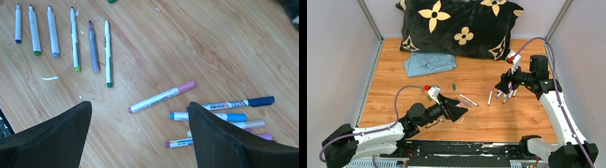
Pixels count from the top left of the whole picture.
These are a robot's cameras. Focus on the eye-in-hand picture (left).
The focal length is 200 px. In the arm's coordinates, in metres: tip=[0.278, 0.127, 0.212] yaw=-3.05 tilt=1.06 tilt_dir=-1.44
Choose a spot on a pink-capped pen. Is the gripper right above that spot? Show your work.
Pink-capped pen: at (162, 96)
Going straight down, the gripper lands at: (152, 114)
Gap right in the picture ≈ 0.018 m
Gap up in the picture ≈ 0.029 m
Picture right, in the arm's axes = (cos(yaw), sin(yaw)) = (cos(-3.05), sin(-3.05)) = (-0.996, -0.091)
Picture up, in the arm's axes = (-sin(yaw), cos(yaw)) = (0.091, -0.996)
Move = gap right × picture right + gap up × picture up = 0.018 × (-0.996, -0.091) + 0.029 × (0.091, -0.996) = (-0.015, -0.031) m
Target = tip + move = (0.278, 0.127) + (-0.015, -0.031) = (0.263, 0.096) m
Distance to move = √((-0.015)² + (-0.031)²) = 0.034 m
Lined up (within 0.02 m)? 0.034 ≥ 0.02, so no
